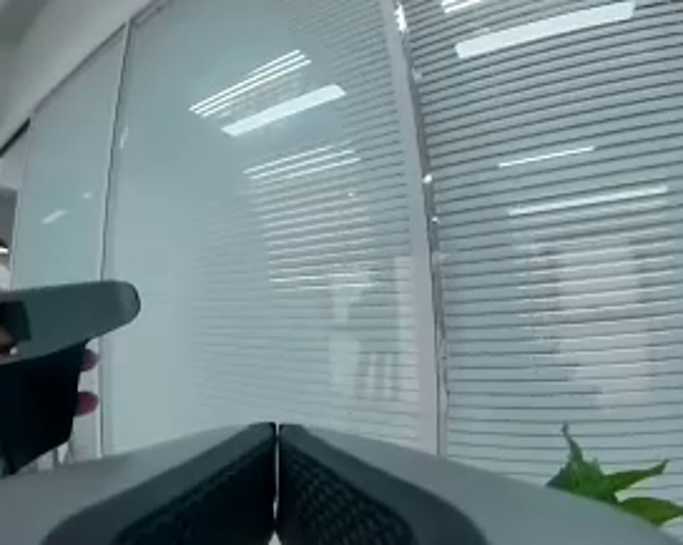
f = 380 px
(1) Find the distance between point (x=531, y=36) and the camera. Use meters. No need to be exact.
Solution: Approximately 0.63 meters.
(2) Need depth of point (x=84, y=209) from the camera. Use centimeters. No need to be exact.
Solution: Point (x=84, y=209) sits about 132 centimeters away.
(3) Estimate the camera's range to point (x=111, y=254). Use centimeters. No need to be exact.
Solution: I'd estimate 120 centimeters.
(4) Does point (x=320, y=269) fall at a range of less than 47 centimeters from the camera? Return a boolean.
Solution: False
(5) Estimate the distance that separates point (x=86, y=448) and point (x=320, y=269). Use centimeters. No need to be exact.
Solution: Roughly 125 centimeters.
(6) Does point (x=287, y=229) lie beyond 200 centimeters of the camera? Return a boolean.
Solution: False
